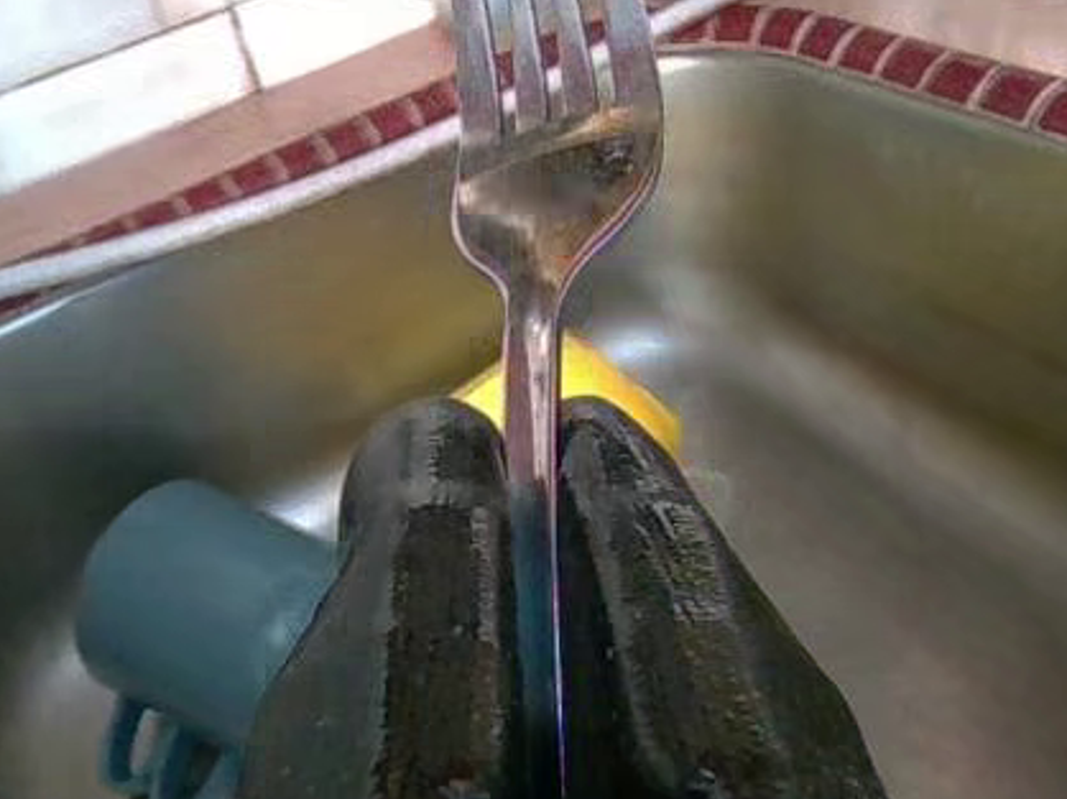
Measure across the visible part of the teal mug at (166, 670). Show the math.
Real span ≈ 10.8 cm
Edge pixels: (116, 789), (239, 500)
Span in the image = √((239 − 116)² + (789 − 500)²) = 314 px
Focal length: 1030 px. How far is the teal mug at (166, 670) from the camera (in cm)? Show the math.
Distance from the camera = focal length × real span / span in the image = 1030 × 10.8 / 314 = 35.4 cm
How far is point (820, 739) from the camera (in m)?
0.060
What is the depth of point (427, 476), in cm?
7.9
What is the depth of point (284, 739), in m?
0.062
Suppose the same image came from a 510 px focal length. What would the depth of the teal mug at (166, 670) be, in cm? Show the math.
Distance from the camera = focal length × real span / span in the image = 510 × 10.8 / 314 = 17.5 cm
